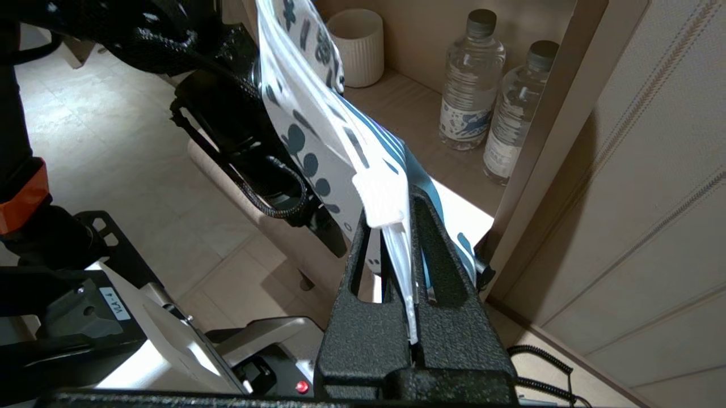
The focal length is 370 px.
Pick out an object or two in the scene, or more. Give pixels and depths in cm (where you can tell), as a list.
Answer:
- pouch [306, 114]
- ribbed white cup [357, 47]: 58.6 cm

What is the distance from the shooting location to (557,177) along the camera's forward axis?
61.0cm

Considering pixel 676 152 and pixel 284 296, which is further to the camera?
pixel 284 296

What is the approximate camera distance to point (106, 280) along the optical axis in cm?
32.1

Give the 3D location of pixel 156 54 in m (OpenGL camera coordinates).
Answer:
(-0.134, 0.096, -0.238)

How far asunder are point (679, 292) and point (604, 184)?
241 millimetres

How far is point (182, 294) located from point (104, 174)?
0.812m

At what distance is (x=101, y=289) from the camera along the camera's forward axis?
308 mm

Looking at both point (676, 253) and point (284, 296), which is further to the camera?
point (284, 296)

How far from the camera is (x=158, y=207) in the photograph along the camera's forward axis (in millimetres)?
1537

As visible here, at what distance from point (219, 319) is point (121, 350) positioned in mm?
1044

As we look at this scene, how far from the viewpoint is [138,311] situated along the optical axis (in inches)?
13.01

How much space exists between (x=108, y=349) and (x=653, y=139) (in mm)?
613

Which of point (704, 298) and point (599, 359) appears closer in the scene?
point (704, 298)

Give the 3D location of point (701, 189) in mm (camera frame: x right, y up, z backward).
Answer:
(428, 16, -461)

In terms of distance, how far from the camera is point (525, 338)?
1.075m

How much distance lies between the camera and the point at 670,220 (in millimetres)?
519

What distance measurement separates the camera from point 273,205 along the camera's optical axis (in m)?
0.328
